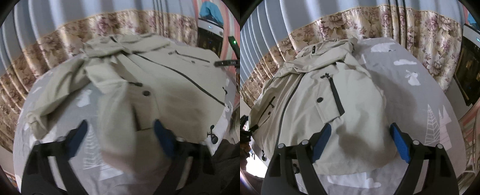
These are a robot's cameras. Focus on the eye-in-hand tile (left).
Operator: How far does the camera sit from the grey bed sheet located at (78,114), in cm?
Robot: Roughly 18.0 cm.
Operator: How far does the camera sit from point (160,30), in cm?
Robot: Roughly 64.8 cm.
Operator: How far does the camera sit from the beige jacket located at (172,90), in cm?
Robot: Roughly 16.4 cm.
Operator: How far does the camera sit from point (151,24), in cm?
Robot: Roughly 58.2 cm.
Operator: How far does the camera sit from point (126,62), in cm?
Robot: Roughly 27.1 cm.
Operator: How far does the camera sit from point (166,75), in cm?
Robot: Roughly 19.9 cm.
